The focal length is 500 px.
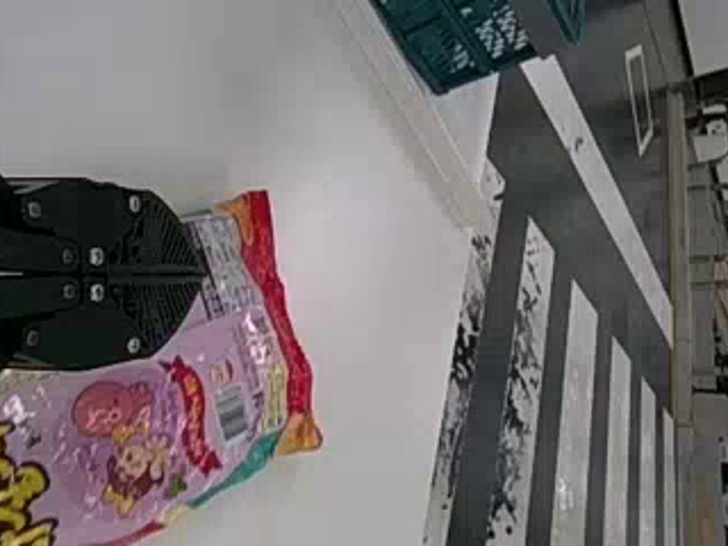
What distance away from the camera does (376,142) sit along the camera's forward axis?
1.596 ft

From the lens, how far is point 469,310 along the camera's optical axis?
215.2cm

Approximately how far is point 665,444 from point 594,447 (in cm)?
229.7

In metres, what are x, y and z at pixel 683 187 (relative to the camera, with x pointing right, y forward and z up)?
(4.111, 6.440, 1.101)

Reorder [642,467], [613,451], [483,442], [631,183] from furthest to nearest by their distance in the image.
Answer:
[631,183], [642,467], [613,451], [483,442]

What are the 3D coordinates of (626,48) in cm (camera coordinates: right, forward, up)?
(281.5, 533.7, 240.8)

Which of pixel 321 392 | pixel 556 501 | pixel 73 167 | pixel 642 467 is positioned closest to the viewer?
pixel 73 167

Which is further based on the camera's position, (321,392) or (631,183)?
(631,183)

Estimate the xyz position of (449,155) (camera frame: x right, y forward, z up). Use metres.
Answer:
(0.091, 0.533, 0.126)

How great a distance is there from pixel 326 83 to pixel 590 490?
11.261 feet

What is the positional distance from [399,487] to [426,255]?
0.234m

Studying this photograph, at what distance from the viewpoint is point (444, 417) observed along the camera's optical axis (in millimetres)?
1924

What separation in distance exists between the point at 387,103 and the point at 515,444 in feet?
7.287

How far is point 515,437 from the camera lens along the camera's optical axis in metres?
2.376

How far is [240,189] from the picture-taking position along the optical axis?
0.357 m

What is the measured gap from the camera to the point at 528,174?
9.274 feet

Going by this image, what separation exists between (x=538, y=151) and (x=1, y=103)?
3050 millimetres

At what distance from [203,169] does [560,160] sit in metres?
3.322

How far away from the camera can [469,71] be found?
55.1 centimetres

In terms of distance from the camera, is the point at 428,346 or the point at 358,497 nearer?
the point at 358,497

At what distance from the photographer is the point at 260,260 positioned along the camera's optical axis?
310 millimetres

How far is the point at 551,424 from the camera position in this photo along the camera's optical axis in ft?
8.989

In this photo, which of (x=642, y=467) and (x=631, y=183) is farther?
(x=631, y=183)
